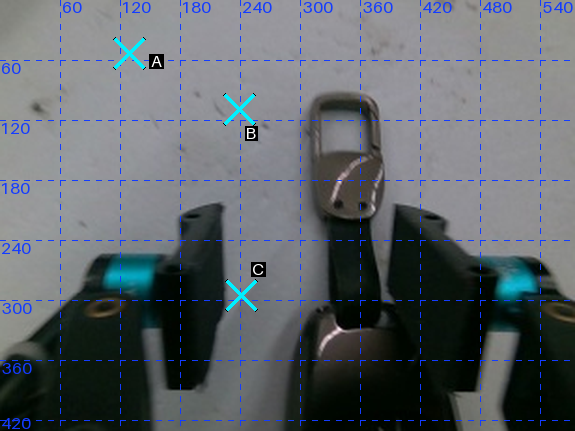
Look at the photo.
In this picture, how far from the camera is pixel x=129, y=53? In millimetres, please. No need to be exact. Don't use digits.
One hundred thirty-nine millimetres.
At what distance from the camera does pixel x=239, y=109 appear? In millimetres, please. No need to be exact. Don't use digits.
One hundred thirty-four millimetres.
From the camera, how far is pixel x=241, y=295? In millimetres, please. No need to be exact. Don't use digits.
One hundred eighteen millimetres.
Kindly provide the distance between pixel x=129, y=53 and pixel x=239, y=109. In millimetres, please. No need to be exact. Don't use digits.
Forty-five millimetres.
